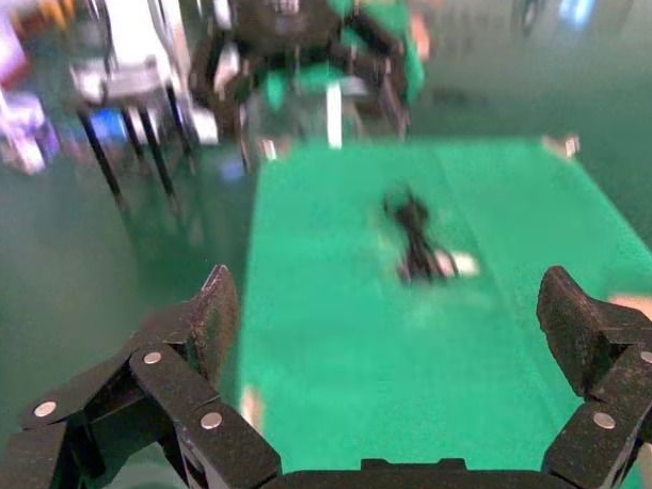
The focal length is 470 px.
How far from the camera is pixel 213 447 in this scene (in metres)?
0.077

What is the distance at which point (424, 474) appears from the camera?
6.8 cm

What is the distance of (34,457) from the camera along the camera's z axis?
0.258ft

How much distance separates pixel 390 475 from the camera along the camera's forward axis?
6.8cm

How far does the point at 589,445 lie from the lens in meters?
0.072

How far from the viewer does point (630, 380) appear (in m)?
0.086

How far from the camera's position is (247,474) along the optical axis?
7.2 centimetres

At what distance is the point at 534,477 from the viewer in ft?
0.220
